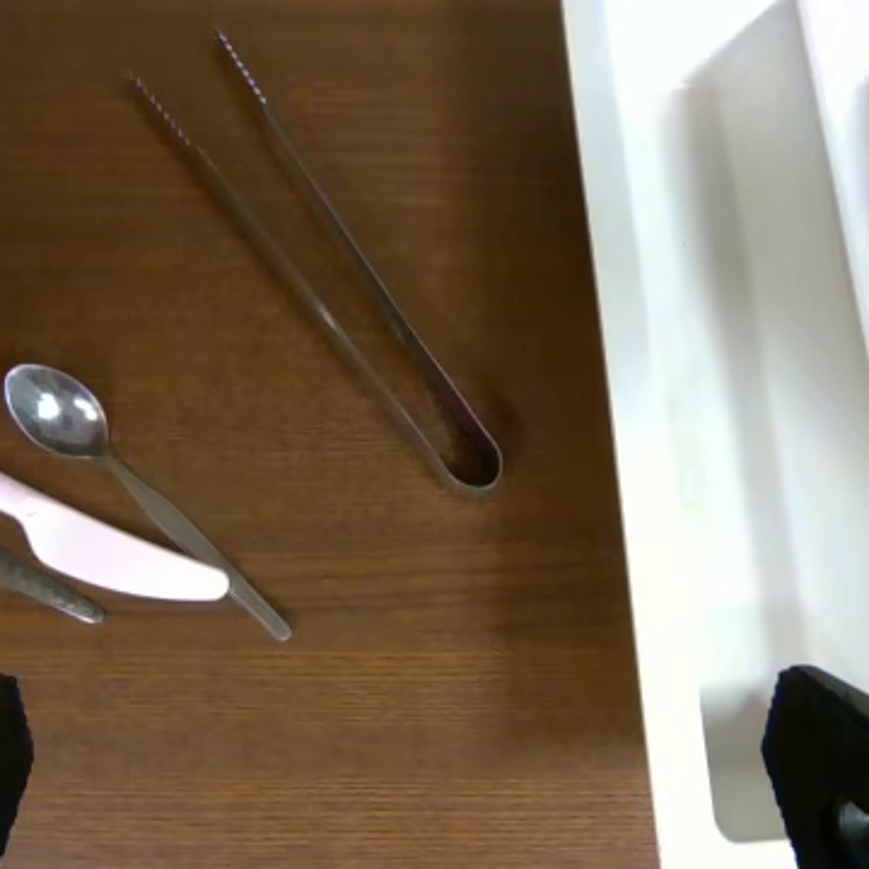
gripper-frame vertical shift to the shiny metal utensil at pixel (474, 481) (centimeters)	down: 7.5
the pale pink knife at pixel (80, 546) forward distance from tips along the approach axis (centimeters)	16.9
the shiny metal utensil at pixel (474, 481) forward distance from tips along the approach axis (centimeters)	19.1
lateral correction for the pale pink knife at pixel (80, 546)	left
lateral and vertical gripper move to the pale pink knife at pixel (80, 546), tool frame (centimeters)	left: 11.8, down: 9.0
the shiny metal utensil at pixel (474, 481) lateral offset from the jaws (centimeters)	right: 2.7
